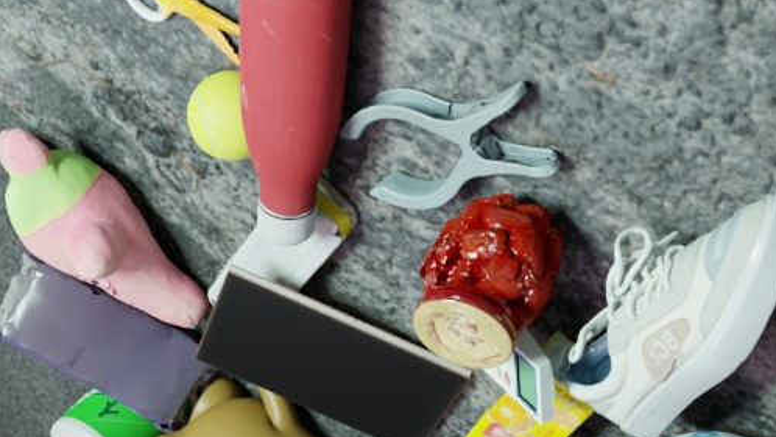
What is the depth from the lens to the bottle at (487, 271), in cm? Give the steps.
Opposite edges: (535, 202), (438, 356)
Actual size across the line of sight ~ 12.3 cm
Size in the image = sqrt((535 - 438)**2 + (356 - 202)**2) = 182 px
Focal length ~ 1430 px
Depth = focal length * actual size / size in the image = 1430 * 12.3 / 182 = 96.6 cm
